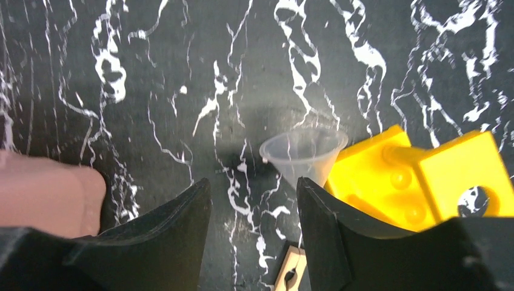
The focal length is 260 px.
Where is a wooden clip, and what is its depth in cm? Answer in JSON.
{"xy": [295, 260], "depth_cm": 21.8}
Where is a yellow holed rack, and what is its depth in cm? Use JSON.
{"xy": [402, 182], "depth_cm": 21.0}
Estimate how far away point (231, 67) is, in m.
0.22
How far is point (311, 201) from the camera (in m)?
0.11
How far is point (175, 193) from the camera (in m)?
0.23
